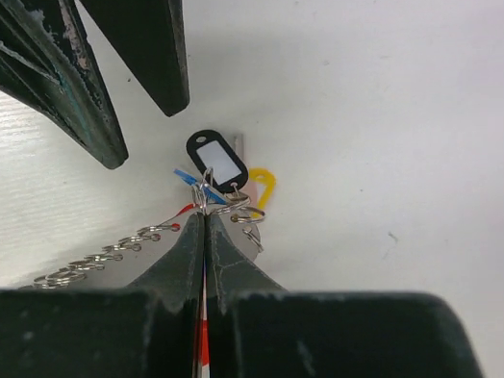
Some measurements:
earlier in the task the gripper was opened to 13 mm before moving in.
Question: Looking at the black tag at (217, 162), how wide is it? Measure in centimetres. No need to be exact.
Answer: 2 cm

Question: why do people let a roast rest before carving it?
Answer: resting lets the juices settle so less runs out when you cut it.

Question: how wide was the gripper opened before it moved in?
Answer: it was opened to 13 mm.

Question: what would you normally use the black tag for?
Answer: it's normally used to label keys so you can tell them apart.

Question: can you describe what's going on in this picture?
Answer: a few colorful plastic tags and some twisted metal wire or rings are bunched together over a plain pale surface. dark gripper fingers reach in from the upper left, and another dark part sits along the bottom edge.

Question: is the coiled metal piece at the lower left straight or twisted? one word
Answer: twisted

